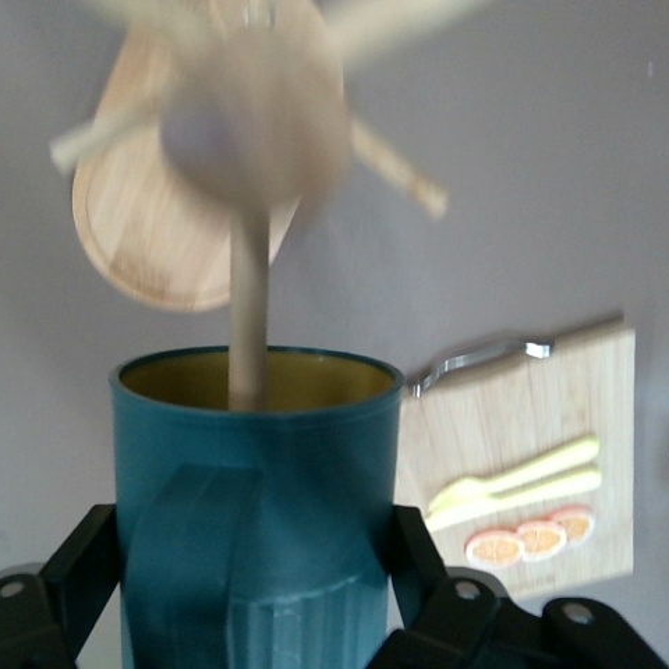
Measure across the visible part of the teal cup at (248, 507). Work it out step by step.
Actual size ≈ 6.6 cm
Opposite edges: (117, 507), (390, 507)
Size in the image = 390 − 117 = 273 px
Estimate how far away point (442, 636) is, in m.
0.091
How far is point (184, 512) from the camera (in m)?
0.100
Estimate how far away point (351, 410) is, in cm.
11.4
